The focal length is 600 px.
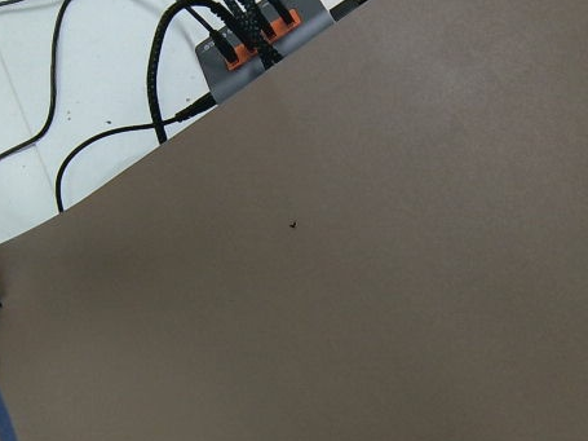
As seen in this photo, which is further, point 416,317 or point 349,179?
point 349,179

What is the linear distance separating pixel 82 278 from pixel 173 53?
0.213m

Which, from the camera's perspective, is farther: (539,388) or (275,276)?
(275,276)

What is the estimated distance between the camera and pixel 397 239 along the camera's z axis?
268 millimetres

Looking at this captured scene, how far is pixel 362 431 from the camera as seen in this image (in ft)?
0.831

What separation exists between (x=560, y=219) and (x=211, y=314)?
16.6 centimetres

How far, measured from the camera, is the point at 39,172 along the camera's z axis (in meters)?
0.487

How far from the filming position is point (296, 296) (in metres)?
0.279

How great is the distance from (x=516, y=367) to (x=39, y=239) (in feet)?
0.827

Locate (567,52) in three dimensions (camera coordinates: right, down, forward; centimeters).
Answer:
(12.2, -7.5, 26.1)

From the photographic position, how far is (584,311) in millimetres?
233

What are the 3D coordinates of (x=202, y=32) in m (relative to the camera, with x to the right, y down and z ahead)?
(-0.068, -0.140, 0.461)

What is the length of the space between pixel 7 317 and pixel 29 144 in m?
0.210

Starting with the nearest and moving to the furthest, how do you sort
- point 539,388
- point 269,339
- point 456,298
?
1. point 539,388
2. point 456,298
3. point 269,339

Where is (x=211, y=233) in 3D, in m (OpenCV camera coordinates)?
(-0.041, 0.007, 0.303)

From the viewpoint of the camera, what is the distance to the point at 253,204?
11.75 inches

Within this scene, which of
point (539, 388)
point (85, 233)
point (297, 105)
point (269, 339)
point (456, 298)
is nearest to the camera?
point (539, 388)

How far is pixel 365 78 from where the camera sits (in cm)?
29.4

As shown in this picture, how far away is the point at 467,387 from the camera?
0.795ft

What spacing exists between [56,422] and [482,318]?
0.218 meters

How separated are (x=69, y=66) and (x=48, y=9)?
63 millimetres

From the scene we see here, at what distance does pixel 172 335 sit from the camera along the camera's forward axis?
297 mm

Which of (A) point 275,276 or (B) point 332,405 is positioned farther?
(A) point 275,276
